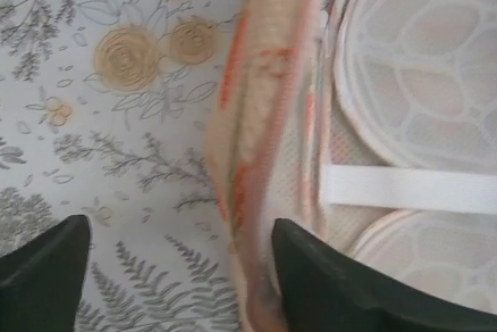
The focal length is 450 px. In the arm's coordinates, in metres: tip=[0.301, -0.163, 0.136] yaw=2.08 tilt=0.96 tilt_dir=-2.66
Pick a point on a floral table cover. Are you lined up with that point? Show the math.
Floral table cover: at (70, 25)
Spot straight below the gripper: (173, 220)
Offset right in the picture ≈ -0.064 m
Offset up in the picture ≈ 0.116 m
Picture right, in the arm's axes = (cos(yaw), sin(yaw)) = (cos(2.08), sin(2.08)) = (-0.487, 0.873)
Picture up, in the arm's axes = (-sin(yaw), cos(yaw)) = (-0.873, -0.487)
Move = offset right · picture right + offset up · picture up = -0.064 · (-0.487, 0.873) + 0.116 · (-0.873, -0.487) = (-0.070, -0.112) m
New position = tip + move = (0.301, -0.163) + (-0.070, -0.112) = (0.231, -0.275) m
Length of the move = √((-0.070)² + (-0.112)²) = 0.132 m
Lined up (within 0.02 m)? 0.132 ≥ 0.02, so no
